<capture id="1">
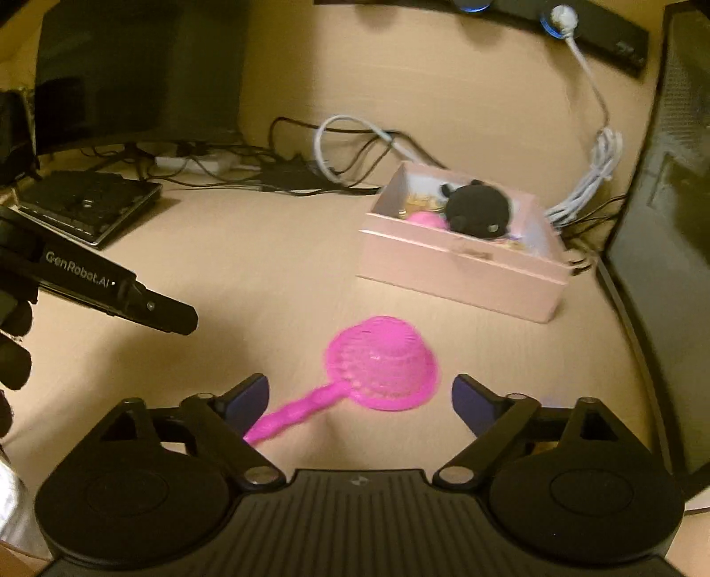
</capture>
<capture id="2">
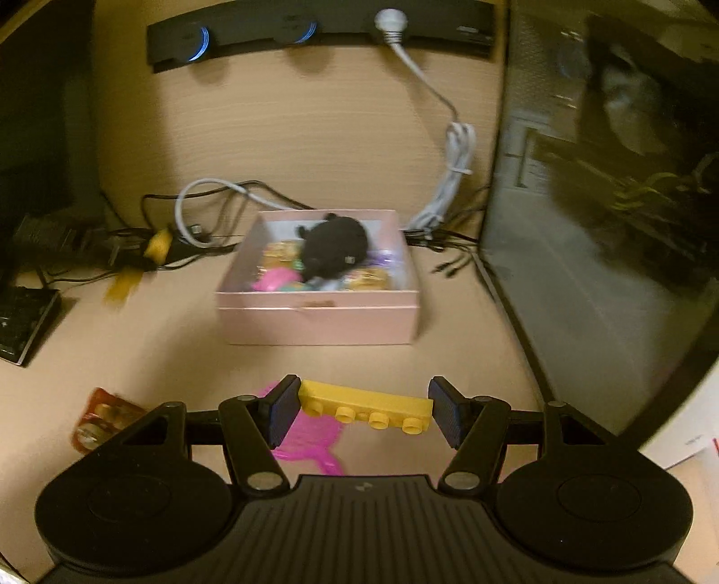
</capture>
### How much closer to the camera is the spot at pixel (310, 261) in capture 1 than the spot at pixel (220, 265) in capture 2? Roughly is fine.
13 cm.

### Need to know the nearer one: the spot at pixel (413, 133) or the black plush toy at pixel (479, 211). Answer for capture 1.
The black plush toy at pixel (479, 211).

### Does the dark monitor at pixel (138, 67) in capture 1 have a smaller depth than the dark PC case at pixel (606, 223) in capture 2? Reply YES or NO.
NO.

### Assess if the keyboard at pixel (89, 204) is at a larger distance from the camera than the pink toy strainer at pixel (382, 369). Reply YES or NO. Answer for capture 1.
YES.

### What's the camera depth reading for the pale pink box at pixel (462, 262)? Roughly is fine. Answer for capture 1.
29 cm.

